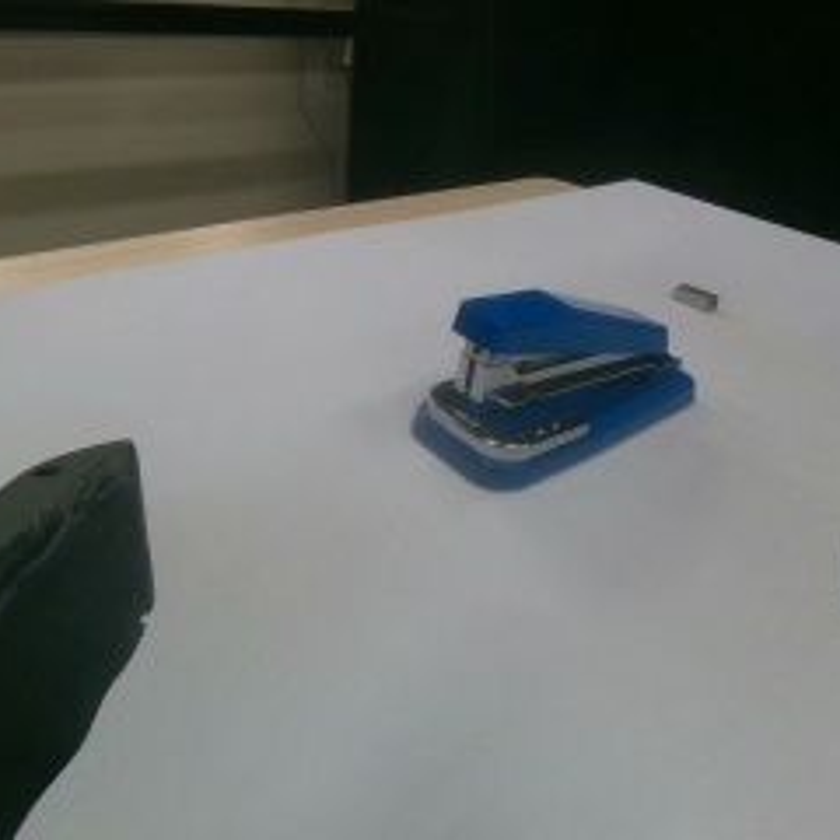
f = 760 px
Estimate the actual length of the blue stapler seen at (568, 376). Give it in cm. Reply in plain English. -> Based on the photo, the length of the blue stapler seen at (568, 376) is estimated at 11.0 cm.
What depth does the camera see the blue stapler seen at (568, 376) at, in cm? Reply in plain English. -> Relative to the camera, the blue stapler seen at (568, 376) sits at a depth of 30.6 cm.
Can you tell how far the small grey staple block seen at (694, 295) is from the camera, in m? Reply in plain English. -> In camera coordinates, the small grey staple block seen at (694, 295) has a depth of 0.453 m.
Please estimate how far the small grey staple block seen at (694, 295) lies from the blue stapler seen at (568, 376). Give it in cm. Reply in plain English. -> Straight-line distance, the small grey staple block seen at (694, 295) to the blue stapler seen at (568, 376): 18.9 cm.
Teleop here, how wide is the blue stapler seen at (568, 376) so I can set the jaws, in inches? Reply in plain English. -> Edge to edge, the blue stapler seen at (568, 376) spans 2.8 in.
